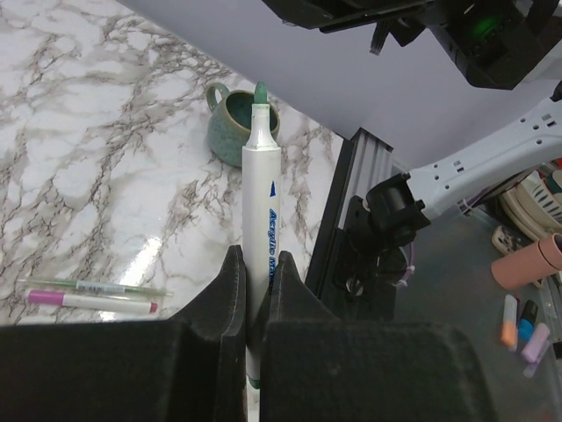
Of the point at (24, 260) and the point at (290, 152), the more remote from the camera is the point at (290, 152).
The point at (431, 278) lies at a distance from the point at (483, 54) of about 47.7 centimetres.
Looking at the point at (462, 173) and the point at (431, 278), the one further back is the point at (431, 278).
The camera sees the point at (295, 167) at a depth of 62.4 centimetres.
The point at (295, 167) and the point at (290, 152) sit about 3.5 centimetres from each other.
The segment joining the point at (24, 260) and the point at (462, 173) has a length of 51.6 centimetres.
From where the picture was taken, the point at (433, 272) is about 63.4 centimetres away.
